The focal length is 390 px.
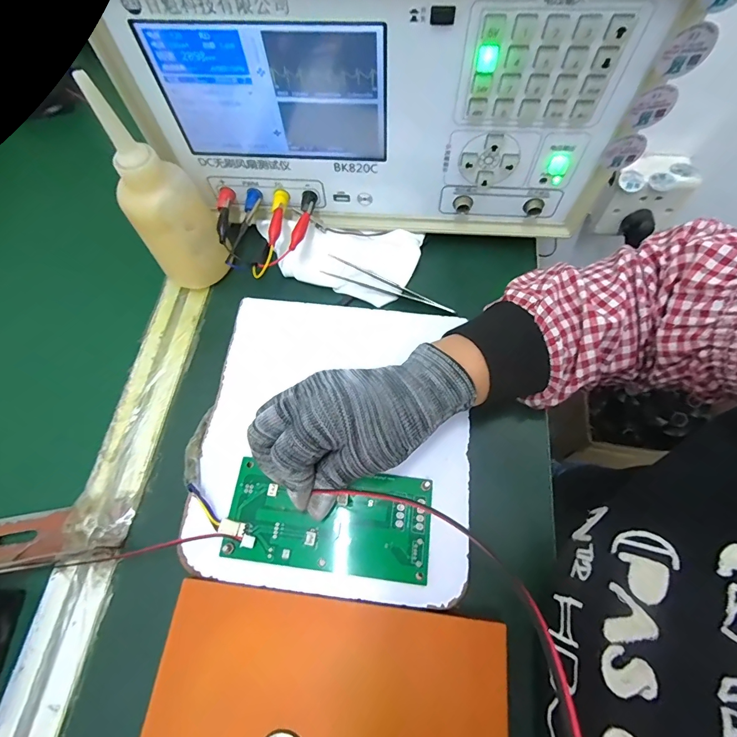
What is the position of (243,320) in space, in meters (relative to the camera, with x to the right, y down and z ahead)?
(-0.105, -0.040, 0.330)

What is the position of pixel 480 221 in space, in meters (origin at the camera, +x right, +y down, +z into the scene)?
(0.100, -0.132, 0.353)

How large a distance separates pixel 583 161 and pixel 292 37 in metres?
0.218

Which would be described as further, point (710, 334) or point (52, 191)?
point (52, 191)

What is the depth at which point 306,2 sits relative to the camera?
224 millimetres

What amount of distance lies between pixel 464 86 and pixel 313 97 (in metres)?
0.102

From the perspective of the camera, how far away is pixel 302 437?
0.732 feet

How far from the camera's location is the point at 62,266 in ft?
1.533

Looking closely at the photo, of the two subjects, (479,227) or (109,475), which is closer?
(109,475)

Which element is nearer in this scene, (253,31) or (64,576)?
(253,31)

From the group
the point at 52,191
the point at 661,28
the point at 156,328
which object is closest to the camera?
the point at 661,28

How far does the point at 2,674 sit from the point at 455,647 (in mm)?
285

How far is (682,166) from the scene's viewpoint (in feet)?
1.497

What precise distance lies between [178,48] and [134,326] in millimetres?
331

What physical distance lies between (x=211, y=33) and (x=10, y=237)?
374 millimetres

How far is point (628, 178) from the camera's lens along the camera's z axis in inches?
18.07

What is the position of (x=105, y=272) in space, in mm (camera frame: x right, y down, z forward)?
(-328, -120, 492)

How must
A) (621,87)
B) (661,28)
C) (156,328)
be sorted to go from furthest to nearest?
(156,328) > (621,87) > (661,28)

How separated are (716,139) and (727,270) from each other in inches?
14.89

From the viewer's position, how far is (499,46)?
23.2 cm

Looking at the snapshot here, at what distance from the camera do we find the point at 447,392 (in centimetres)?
24.9

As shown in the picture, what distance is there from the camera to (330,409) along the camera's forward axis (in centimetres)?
21.9

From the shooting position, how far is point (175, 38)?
0.247m
